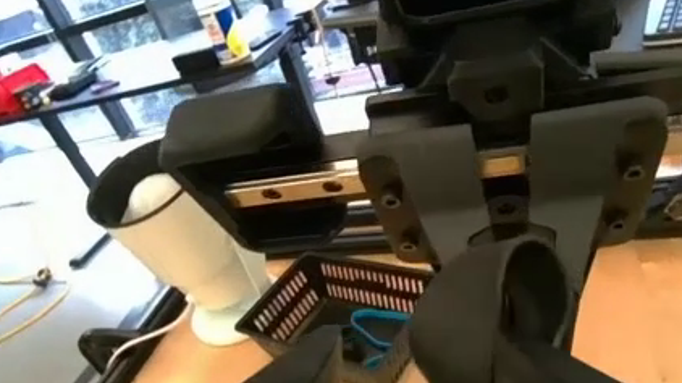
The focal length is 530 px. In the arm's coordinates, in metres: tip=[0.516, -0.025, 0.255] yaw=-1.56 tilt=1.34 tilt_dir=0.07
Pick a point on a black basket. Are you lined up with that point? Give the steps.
Black basket: at (325, 286)
Where the gripper would land if lowered straight down: (416, 349)
Gap right in the picture ≈ -0.113 m
Gap up in the picture ≈ 0.346 m
Picture right, in the arm's axes = (cos(yaw), sin(yaw)) = (cos(-1.56), sin(-1.56)) = (0.011, -1.000)
Picture up, in the arm's axes = (-sin(yaw), cos(yaw)) = (1.000, 0.011)
Move = gap right × picture right + gap up × picture up = -0.113 × (0.011, -1.000) + 0.346 × (1.000, 0.011) = (0.345, 0.117) m
Target = tip + move = (0.516, -0.025) + (0.345, 0.117) = (0.861, 0.092) m
Distance to move = √(0.345² + 0.117²) = 0.364 m
Lined up (within 0.02 m)? 0.364 ≥ 0.02, so no
